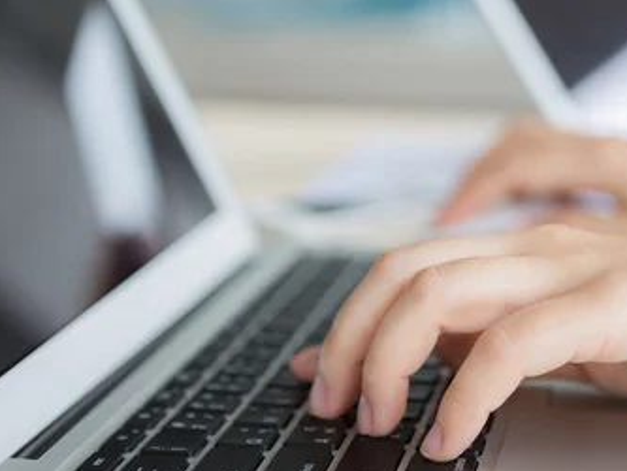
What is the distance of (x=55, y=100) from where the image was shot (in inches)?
28.5

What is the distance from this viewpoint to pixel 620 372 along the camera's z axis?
0.57 meters

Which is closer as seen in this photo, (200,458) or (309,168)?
(200,458)

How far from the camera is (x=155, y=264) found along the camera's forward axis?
29.6 inches

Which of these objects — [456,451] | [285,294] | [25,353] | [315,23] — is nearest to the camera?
[456,451]

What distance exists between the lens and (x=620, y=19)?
46.4 inches

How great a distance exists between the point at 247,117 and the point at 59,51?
0.71 m

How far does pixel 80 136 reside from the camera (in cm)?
74

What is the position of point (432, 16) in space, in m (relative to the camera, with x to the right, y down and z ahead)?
(0.50, -0.93, 5.33)

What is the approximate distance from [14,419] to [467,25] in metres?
2.62

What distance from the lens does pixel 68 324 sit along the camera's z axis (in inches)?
24.9

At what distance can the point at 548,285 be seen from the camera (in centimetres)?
54

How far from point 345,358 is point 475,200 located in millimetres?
372

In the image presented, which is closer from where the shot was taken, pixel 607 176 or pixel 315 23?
pixel 607 176

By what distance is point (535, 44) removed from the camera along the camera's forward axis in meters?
1.05

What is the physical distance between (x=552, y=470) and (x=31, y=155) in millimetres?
329

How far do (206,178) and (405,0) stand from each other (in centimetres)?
431

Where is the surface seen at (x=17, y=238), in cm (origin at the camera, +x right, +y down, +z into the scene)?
(-15, 0, 64)

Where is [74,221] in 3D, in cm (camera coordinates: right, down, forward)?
(-13, -1, 70)

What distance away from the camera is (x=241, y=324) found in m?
0.72

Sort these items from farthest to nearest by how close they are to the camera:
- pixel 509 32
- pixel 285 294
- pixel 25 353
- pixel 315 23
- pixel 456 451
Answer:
pixel 315 23 > pixel 509 32 > pixel 285 294 > pixel 25 353 > pixel 456 451

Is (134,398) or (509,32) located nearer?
(134,398)

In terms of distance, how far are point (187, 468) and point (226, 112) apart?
1.04m
